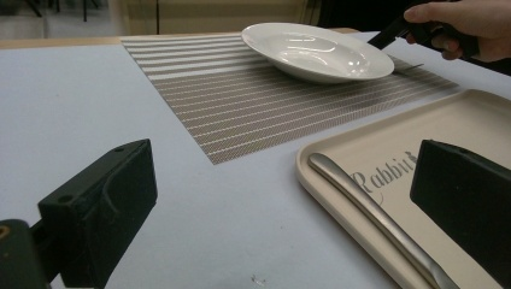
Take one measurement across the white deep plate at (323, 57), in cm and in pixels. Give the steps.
True span ≈ 19.8 cm
Edge pixels: (241, 35), (389, 72)
Span in pixels = √((389 − 241)² + (72 − 35)²) = 153 px
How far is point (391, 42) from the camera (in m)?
0.422
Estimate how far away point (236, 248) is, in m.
0.150
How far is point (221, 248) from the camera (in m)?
0.149
